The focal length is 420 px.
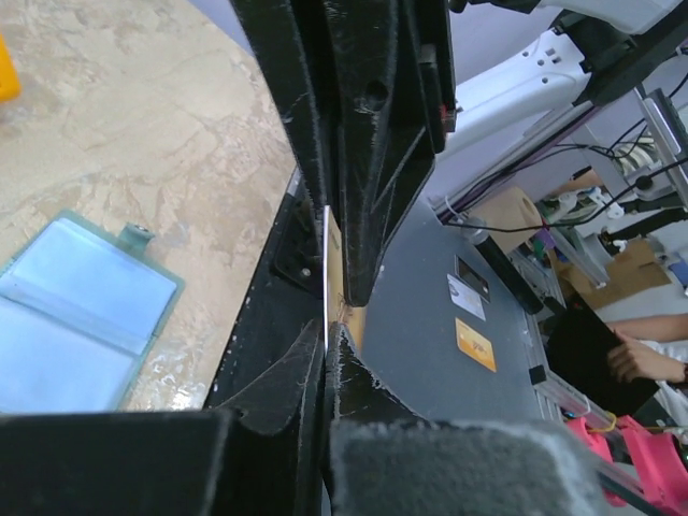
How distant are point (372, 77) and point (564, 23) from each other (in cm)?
37.4

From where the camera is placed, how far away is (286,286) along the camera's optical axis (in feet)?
1.406

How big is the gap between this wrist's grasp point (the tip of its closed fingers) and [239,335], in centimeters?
23.3

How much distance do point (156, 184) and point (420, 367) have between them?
1.162ft

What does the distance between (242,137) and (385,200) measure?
0.390 meters

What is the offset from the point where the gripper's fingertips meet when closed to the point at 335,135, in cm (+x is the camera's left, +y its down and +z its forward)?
(-0.3, -7.0, 0.5)

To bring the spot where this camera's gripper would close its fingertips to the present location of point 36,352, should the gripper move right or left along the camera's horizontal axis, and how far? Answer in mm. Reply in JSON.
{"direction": "left", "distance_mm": 177}

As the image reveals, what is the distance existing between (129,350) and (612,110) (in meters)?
0.738

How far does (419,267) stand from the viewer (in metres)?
0.637

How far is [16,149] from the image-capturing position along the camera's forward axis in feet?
1.021

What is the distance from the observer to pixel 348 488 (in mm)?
30

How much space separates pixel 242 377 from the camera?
342 mm

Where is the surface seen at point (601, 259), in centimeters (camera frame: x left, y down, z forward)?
(-84.2, -0.7, 139.6)

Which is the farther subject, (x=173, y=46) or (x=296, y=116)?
(x=173, y=46)

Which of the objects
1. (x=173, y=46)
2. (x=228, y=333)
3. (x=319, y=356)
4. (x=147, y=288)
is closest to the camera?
(x=319, y=356)

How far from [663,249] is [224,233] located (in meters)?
2.984

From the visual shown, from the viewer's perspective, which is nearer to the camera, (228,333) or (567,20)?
(228,333)

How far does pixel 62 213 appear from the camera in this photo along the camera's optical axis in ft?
1.010

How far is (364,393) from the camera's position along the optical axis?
83 mm

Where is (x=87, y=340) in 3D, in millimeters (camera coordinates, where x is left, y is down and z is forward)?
(170, 51, 268)

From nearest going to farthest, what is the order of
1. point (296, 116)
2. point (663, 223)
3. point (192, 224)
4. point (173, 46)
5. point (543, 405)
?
1. point (296, 116)
2. point (192, 224)
3. point (173, 46)
4. point (543, 405)
5. point (663, 223)

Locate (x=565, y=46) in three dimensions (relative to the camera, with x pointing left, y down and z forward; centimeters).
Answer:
(-20.8, -20.7, 40.0)

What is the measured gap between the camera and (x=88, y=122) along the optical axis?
368mm

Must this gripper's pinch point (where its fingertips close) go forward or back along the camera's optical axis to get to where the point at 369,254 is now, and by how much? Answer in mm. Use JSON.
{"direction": "forward", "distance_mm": 19}

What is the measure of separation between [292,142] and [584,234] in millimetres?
1495

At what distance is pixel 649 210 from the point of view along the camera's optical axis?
1.316m

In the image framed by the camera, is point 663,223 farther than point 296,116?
Yes
